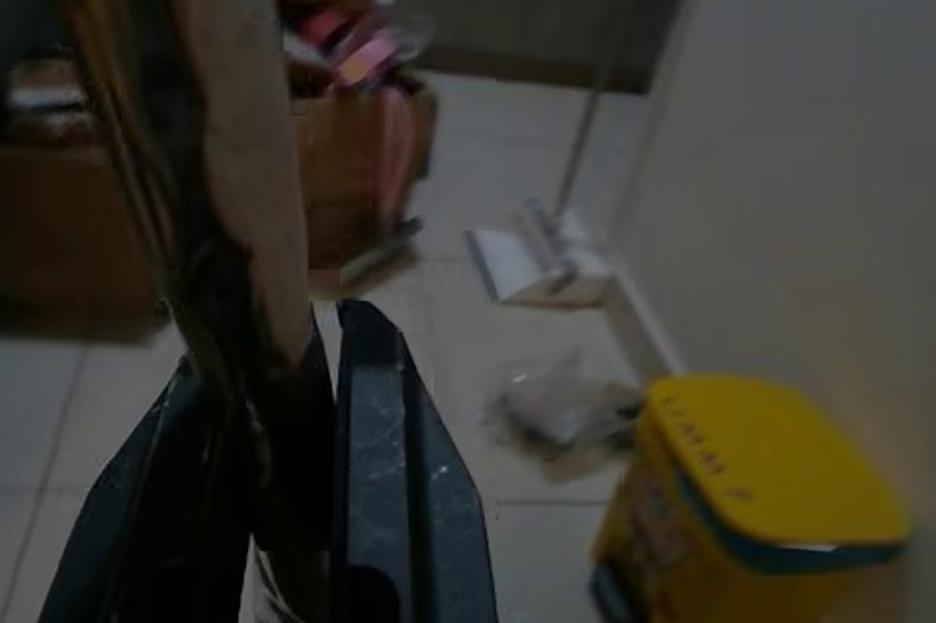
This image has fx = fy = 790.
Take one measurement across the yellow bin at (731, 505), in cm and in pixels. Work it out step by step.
Real size ~ 32.5 cm
Edge pixels: (603, 612), (830, 424)
Apparent size = sqrt((830 - 603)**2 + (612 - 424)**2) = 295 px
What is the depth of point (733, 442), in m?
0.795
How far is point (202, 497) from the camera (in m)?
0.071
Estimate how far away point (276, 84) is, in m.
0.064
